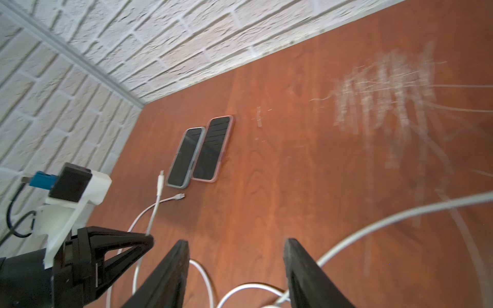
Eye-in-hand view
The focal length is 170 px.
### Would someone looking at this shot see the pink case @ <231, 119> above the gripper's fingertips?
Yes.

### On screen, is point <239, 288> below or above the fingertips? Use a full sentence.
In the image, point <239, 288> is below the fingertips.

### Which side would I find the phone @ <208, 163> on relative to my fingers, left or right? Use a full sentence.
Relative to my fingers, the phone @ <208, 163> is on my left.

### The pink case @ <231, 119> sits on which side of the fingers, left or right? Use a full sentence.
Relative to my fingers, the pink case is on my left.

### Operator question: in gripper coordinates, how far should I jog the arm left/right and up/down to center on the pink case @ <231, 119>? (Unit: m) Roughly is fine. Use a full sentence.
It's 0.02 meters to the left and 0.03 meters down in the gripper's frame.

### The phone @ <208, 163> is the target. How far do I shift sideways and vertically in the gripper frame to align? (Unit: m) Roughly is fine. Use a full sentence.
The gripper should go 0.07 meters to the left and 0.10 meters down.

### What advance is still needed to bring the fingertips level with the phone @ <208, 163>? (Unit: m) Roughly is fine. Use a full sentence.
Along the tool axis, the phone @ <208, 163> sits beyond the tool tip by 0.27 meters.

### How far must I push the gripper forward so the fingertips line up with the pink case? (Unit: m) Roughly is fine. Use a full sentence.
The forward offset of the pink case from the gripper's fingertips along the approach axis is 0.33 meters.

